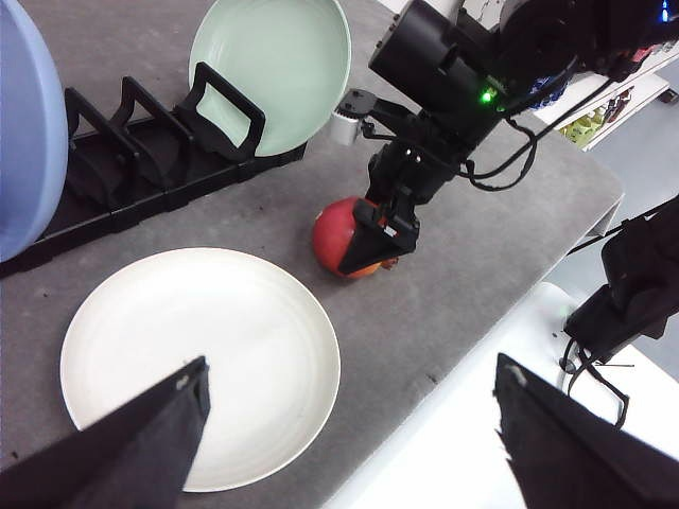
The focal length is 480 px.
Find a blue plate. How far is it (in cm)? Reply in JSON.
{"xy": [21, 127], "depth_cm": 35.7}
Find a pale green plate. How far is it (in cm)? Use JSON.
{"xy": [277, 69], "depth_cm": 55.4}
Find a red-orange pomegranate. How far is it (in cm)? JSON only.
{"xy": [337, 239], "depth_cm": 45.6}
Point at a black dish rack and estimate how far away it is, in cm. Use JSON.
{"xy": [139, 159], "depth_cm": 41.3}
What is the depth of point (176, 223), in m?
0.473
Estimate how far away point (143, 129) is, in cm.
52.4
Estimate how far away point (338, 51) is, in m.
0.510
